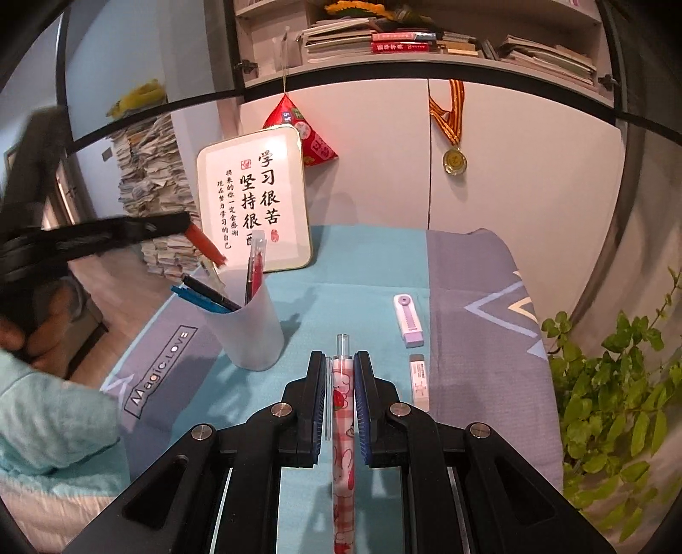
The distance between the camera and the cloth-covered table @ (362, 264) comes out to 412 millimetres.
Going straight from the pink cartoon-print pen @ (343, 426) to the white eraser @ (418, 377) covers 166 millimetres.
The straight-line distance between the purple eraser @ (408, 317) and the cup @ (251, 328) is 176 millimetres.
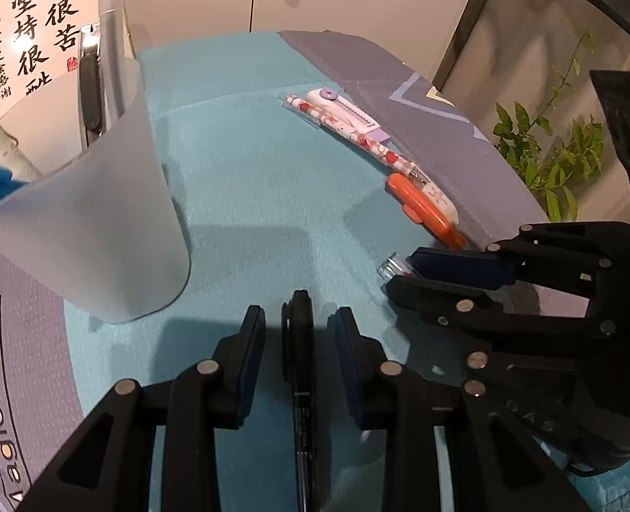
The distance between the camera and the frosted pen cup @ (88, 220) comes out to 54 millimetres.
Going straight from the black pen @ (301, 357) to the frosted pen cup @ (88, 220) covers 94 millimetres.
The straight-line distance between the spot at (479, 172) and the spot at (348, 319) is 204 millimetres.
